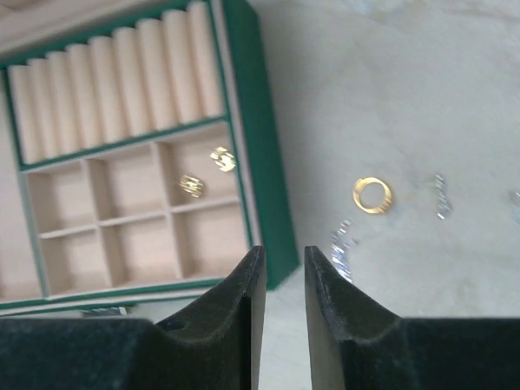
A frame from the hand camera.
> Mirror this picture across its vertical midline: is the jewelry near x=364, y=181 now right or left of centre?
left
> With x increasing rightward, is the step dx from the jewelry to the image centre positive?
no
